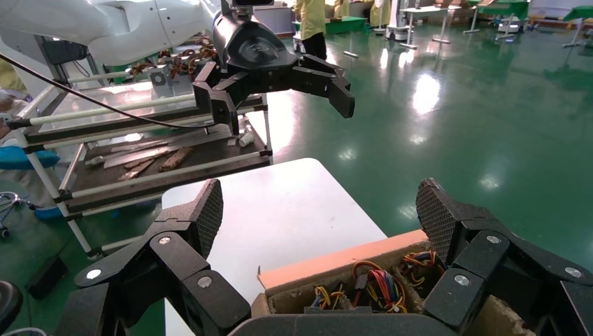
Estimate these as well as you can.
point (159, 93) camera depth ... 1.57 metres
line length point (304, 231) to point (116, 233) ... 1.58 metres
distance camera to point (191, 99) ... 1.42 metres
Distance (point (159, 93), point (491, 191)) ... 2.23 metres
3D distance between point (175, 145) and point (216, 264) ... 1.37 metres
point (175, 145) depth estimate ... 1.96 metres
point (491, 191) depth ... 2.15 metres
